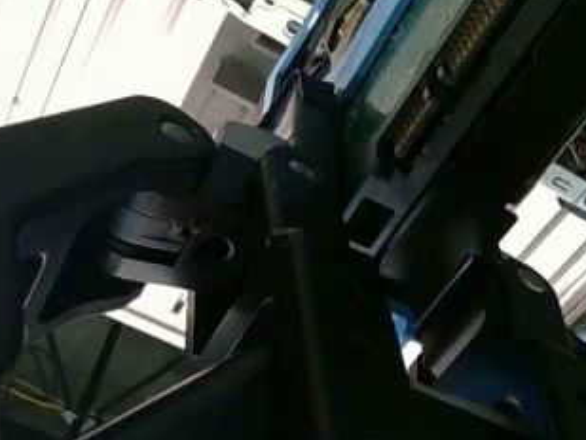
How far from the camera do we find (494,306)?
0.12 metres

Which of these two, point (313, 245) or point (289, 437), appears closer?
point (289, 437)

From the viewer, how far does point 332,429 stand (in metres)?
0.07

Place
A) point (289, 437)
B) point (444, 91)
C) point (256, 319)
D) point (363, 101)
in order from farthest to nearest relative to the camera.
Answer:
point (363, 101) > point (444, 91) > point (256, 319) > point (289, 437)

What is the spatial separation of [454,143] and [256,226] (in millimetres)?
36

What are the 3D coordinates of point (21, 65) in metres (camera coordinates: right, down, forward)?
(-0.213, -0.122, 0.598)

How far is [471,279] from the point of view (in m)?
0.13

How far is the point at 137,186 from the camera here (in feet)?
0.33

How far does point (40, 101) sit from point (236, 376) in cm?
58.1

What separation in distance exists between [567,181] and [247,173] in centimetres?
34.1

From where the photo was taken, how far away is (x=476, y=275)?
0.420ft

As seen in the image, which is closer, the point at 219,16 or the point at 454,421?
the point at 454,421

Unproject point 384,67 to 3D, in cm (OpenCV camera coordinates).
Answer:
(1.8, -3.1, 14.9)

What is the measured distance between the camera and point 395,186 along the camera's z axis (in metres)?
0.13

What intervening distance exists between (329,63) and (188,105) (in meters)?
0.42

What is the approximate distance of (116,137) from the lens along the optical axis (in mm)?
104

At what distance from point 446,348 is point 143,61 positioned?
0.51 metres

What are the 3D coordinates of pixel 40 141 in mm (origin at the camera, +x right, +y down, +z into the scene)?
(-32, -10, 96)

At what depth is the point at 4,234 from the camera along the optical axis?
0.266 feet

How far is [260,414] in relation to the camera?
0.08 m

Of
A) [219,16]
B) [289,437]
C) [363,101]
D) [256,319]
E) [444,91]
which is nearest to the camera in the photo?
[289,437]

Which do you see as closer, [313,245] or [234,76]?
[313,245]

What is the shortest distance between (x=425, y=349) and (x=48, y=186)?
0.07m
